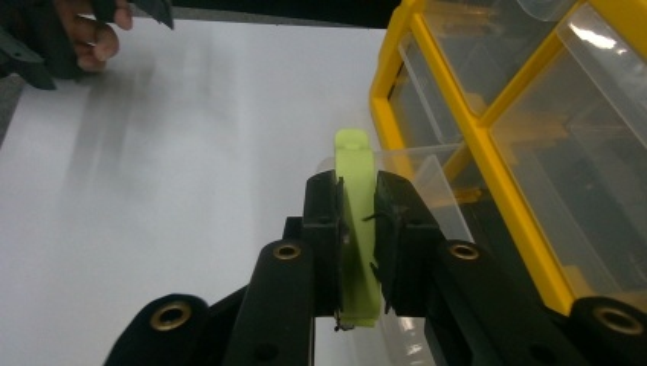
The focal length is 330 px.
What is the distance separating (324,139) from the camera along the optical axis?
0.339 meters

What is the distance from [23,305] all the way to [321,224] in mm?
264

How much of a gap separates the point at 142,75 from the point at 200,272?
0.223m

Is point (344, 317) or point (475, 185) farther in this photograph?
point (475, 185)

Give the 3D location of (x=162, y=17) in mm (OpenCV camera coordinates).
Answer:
(-125, -128, 256)

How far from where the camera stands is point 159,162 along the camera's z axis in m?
0.296

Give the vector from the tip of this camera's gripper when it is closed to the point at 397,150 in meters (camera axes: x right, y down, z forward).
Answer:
(0.038, -0.027, 0.098)

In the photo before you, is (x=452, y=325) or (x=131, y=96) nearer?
(x=452, y=325)

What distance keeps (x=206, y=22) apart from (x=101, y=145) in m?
0.206

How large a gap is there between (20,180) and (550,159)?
0.375m

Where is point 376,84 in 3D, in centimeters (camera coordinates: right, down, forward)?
(5.5, -10.1, 34.1)

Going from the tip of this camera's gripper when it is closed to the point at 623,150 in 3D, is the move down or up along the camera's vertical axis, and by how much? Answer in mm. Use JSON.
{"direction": "up", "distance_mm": 20}

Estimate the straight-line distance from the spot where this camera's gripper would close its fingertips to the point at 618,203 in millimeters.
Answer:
116

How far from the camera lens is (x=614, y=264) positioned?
139 mm

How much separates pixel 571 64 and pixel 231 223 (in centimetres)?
24.5

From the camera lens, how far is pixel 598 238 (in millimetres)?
145

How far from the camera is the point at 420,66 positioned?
264 mm

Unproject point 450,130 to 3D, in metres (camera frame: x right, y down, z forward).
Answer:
(0.089, -0.036, 0.230)

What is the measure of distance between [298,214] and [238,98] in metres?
0.147

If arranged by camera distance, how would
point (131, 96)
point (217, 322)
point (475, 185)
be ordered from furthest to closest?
point (131, 96), point (475, 185), point (217, 322)

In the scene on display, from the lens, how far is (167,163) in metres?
0.296

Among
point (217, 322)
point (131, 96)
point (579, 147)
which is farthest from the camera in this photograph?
point (131, 96)

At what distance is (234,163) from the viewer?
1.008 ft

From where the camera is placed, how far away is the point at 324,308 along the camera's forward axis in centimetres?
7.7

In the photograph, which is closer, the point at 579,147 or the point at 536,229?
the point at 579,147

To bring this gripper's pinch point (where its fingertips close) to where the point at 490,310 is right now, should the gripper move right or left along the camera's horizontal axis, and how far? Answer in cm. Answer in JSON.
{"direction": "right", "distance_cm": 1.9}

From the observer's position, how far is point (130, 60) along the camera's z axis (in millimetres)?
353
